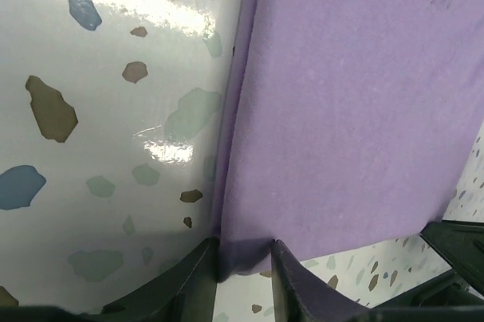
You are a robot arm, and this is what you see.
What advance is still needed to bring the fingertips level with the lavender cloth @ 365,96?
67 millimetres

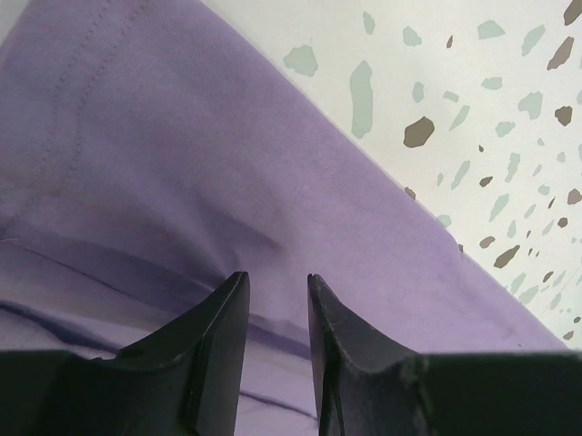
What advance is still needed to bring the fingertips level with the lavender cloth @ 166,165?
20 millimetres

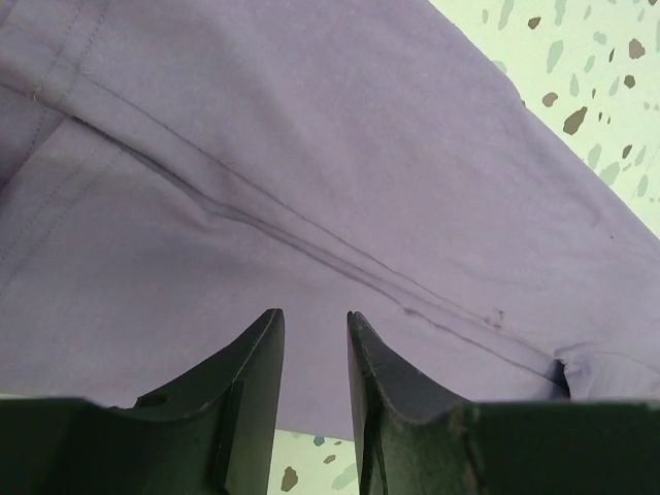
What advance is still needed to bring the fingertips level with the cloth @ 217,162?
64 millimetres

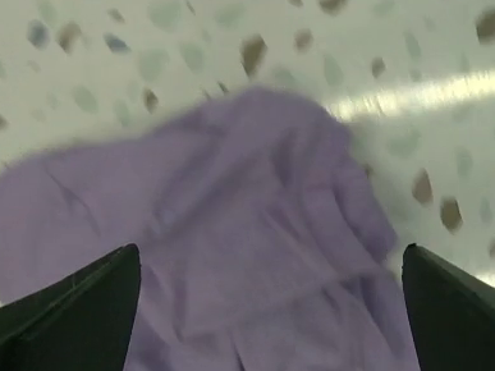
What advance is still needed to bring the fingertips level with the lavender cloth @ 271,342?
58 millimetres

